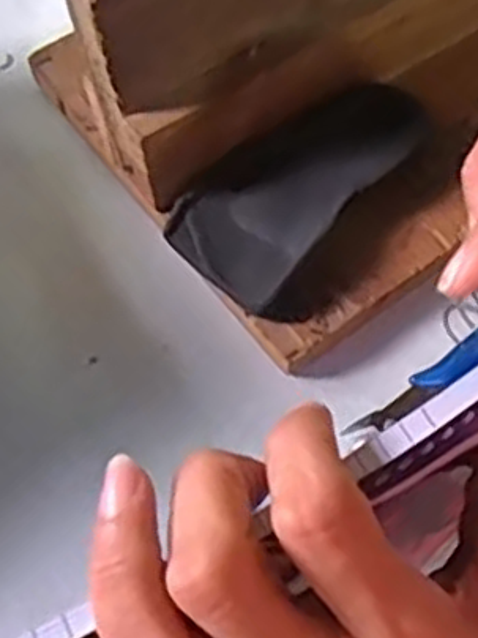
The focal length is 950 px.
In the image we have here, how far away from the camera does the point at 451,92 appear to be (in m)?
0.416

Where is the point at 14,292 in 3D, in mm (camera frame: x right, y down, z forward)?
(-93, -12, 409)

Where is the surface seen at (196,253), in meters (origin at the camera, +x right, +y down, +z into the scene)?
(-0.017, -0.027, 0.385)

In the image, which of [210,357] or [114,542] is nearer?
[114,542]

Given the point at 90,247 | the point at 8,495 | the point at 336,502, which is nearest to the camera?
the point at 336,502

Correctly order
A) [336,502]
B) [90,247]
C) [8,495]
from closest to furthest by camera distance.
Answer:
[336,502] < [8,495] < [90,247]

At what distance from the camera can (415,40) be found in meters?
0.413

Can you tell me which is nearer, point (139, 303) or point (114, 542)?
point (114, 542)

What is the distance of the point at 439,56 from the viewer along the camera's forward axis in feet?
1.396

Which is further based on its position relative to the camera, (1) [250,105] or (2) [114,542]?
(1) [250,105]

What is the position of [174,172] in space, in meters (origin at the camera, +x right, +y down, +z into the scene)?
(-0.026, -0.058, 0.379)

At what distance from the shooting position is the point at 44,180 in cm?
43.4

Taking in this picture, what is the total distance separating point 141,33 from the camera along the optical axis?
0.341 meters

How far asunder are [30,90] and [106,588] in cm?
31.4

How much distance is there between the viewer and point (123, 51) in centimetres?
34.2

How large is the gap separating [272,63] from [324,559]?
23.9 cm

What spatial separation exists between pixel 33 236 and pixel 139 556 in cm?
24.5

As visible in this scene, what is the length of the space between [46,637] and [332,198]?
22.2cm

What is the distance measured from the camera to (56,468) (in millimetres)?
369

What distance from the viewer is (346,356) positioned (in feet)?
1.261

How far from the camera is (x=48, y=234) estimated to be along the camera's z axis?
1.381ft

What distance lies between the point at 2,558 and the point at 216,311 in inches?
4.76
